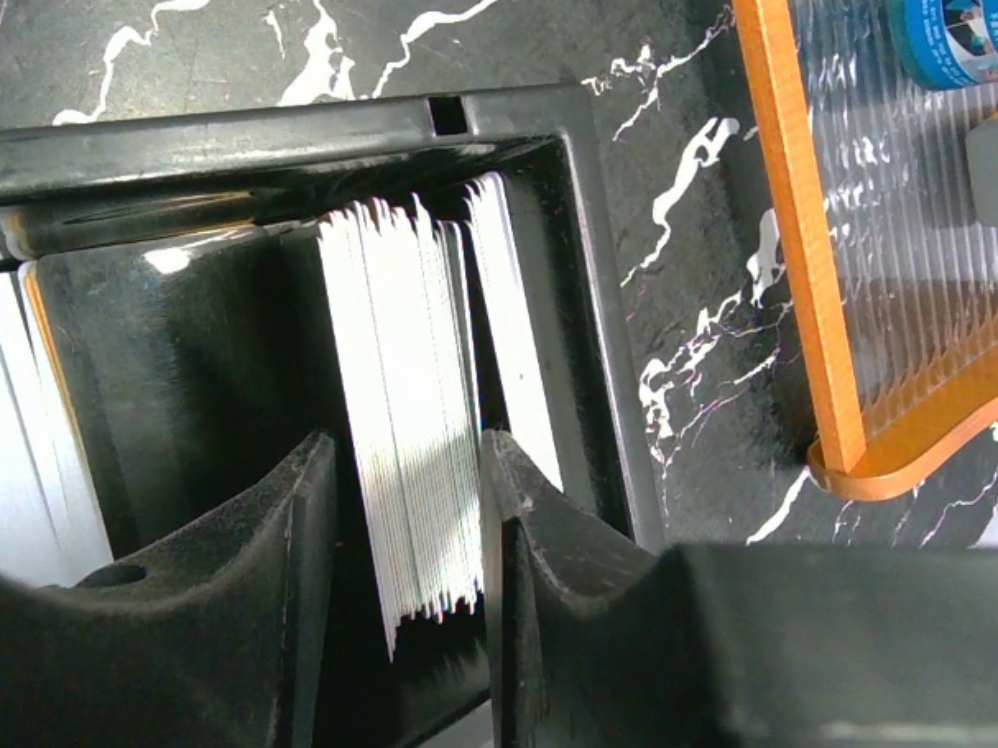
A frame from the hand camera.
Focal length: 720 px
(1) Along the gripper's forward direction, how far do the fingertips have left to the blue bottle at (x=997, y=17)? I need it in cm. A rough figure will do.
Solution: Close to 16 cm.
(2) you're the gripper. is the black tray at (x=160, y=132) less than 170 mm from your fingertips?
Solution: Yes.
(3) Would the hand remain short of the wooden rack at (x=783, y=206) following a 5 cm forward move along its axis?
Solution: Yes.
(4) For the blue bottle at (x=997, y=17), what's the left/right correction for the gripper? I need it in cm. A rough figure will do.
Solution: I'd say 19 cm right.
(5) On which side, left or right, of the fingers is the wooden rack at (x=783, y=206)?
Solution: Going by the photo, right.
